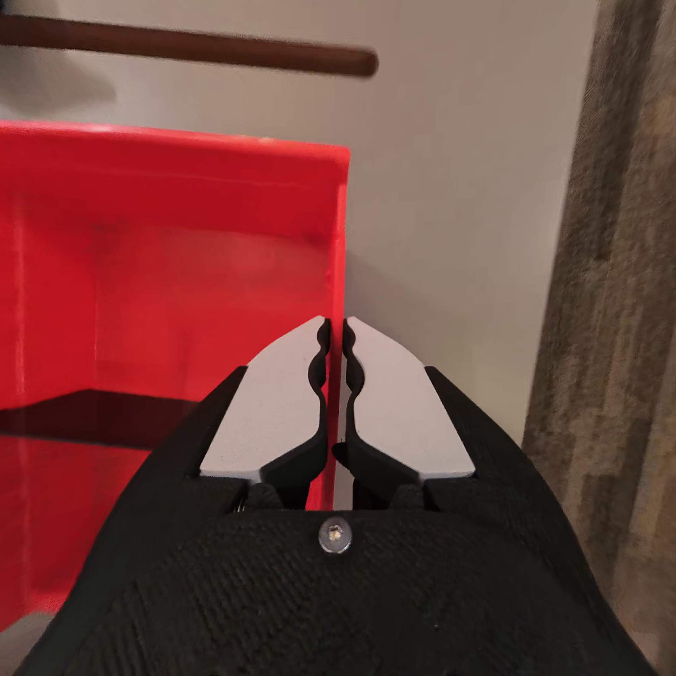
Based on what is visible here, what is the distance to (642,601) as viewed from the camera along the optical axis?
103.2cm

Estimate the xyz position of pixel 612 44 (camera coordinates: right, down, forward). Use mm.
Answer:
(810, -868, 838)

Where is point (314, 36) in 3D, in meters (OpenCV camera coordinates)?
(-0.017, -0.221, 0.208)

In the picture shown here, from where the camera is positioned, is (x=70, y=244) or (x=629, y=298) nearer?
(x=70, y=244)

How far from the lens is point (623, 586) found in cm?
102.6

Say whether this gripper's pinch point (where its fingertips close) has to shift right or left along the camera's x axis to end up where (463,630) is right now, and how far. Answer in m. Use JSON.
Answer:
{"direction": "right", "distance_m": 0.018}

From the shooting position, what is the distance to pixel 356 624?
0.041m

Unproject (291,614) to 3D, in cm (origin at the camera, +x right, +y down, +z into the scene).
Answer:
(-0.7, 4.0, 4.1)

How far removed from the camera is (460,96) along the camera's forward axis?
8.29 inches

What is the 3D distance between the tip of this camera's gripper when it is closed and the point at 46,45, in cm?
30.8

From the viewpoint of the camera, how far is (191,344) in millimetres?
224

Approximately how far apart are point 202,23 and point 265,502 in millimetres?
315

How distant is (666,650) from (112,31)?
7.002ft

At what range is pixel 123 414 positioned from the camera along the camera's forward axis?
0.193 metres

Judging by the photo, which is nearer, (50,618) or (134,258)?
(134,258)

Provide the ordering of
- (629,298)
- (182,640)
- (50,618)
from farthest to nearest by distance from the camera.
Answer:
(629,298)
(50,618)
(182,640)

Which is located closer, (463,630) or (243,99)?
(463,630)

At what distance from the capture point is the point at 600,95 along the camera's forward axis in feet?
2.801

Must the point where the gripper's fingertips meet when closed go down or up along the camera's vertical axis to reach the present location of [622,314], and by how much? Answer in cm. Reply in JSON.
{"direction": "up", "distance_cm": 6.7}

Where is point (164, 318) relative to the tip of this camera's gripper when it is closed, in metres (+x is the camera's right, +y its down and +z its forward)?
(-0.136, -0.007, 0.078)

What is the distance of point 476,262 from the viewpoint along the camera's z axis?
0.223m

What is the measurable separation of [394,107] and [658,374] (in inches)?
50.94

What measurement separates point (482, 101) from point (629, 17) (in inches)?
48.59

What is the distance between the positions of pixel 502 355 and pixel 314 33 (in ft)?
0.925

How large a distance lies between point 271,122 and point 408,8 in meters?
0.127

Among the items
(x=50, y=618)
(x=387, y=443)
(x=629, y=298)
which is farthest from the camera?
(x=629, y=298)

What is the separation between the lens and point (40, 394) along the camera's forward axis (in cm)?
19.4
